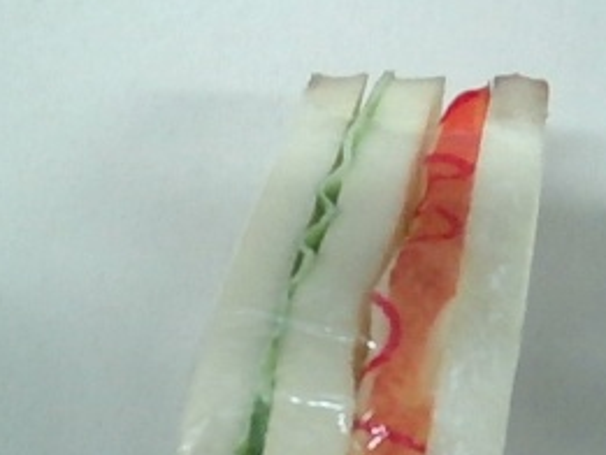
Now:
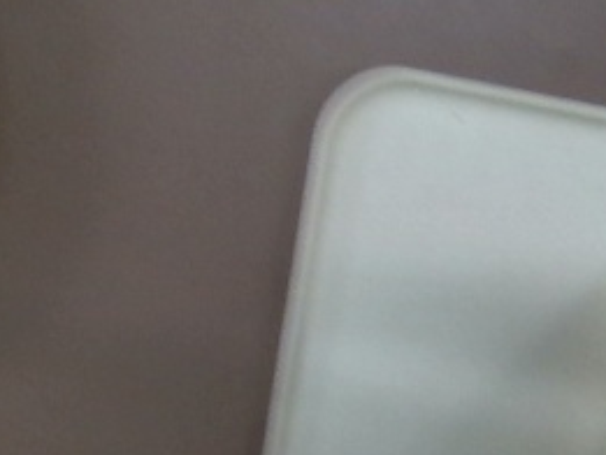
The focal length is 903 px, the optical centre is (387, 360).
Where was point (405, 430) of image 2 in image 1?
[86, 385]
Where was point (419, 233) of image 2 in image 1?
[36, 60]
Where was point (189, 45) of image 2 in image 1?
out of view
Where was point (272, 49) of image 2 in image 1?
out of view
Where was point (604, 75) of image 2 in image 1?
out of view
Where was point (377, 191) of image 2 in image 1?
out of view
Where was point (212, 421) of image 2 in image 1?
out of view
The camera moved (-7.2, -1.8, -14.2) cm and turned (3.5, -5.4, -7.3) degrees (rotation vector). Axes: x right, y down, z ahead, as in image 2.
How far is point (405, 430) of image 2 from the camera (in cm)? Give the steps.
Match in image 1: (86, 385)
Lens distortion: small
With the camera's turn undone = (86, 385) rotated by (-3.5, 5.4, 7.3) degrees = (173, 407)
Disparity in x = 173 − 405 = -232 px
Pixels from centre = 173 − 387 = -214 px
Depth = (focal length × move right − pixels from centre × move ahead) ÷ disparity = (903 × (-7.2) − (-214) × (-14.2)) ÷ (-232) = (-6501.6 − 3038.8) ÷ (-232) = -9540.4 ÷ (-232) = 41.1 cm
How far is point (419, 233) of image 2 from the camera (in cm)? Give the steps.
Match in image 1: (36, 60)
Lens distortion: small
With the camera's turn undone = (36, 60) rotated by (-3.5, 5.4, 7.3) degrees = (171, 93)
Disparity in x = 171 − 419 = -248 px
Pixels from centre = 171 − 387 = -216 px
Depth = (focal length × move right − pixels from centre × move ahead) ÷ disparity = (903 × (-7.2) − (-216) × (-14.2)) ÷ (-248) = (-6501.6 − 3067.2) ÷ (-248) = -9568.8 ÷ (-248) = 38.6 cm
